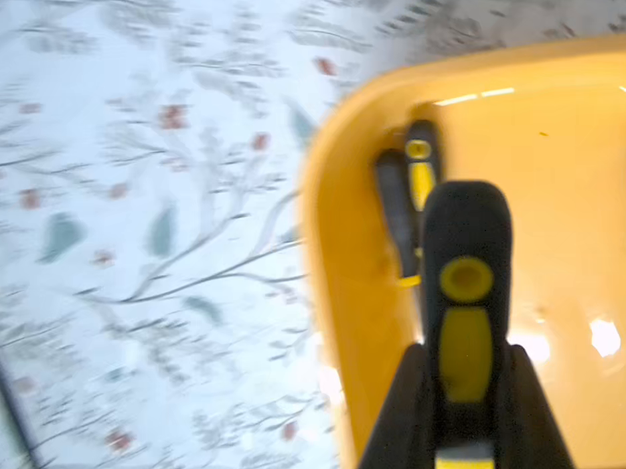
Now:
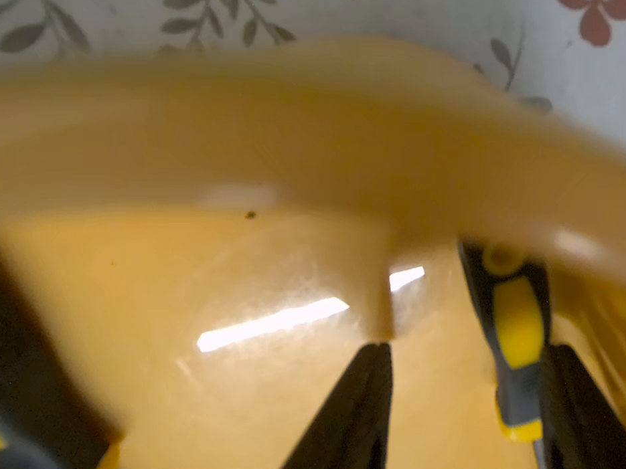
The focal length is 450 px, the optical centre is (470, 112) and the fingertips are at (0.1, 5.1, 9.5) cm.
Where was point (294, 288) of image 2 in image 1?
[552, 176]
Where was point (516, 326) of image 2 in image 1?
out of view
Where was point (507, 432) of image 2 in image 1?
out of view
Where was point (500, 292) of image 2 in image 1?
out of view
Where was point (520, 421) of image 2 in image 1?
out of view
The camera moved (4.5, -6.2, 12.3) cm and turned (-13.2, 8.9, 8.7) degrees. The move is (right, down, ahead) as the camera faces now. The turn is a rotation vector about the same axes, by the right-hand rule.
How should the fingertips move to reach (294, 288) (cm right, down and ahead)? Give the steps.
Same point in image 1: (552, 176)
Lens distortion: small
With the camera's turn undone = (552, 176) rotated by (13.2, -8.9, -8.7) degrees = (482, 64)
Disparity in y = 64 - 288 = -224 px
Pixels from centre = 64 - 112 = -48 px
Depth = (focal length · move down - pixels from centre · move ahead) / disparity = (450 · (-6.2) - (-48) · 12.3) / (-224) = (-2790 - (-590.4)) / (-224) = -2199.6 / (-224) = 9.8 cm
Right of the camera ≈ -3.8 cm
Down from the camera ≈ 3.6 cm
From the fingertips = (right, down, depth) - fingertips = (-3.8, 3.6, 9.8) - (0.1, 5.1, 9.5) = (-3.9, -1.5, 0.3) cm
Between the fingers? maybe
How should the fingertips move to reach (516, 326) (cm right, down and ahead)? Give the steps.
Same point in image 1: out of view, so can't triangulate
Estimated depth ≈ 8.7 cm
Right of the camera ≈ 0.9 cm
Down from the camera ≈ 3.9 cm
From the fingertips = (right, down, depth) - fingertips = (0.9, 3.9, 8.7) - (0.1, 5.1, 9.5) = (0.8, -1.2, -0.8) cm
Between the fingers? maybe
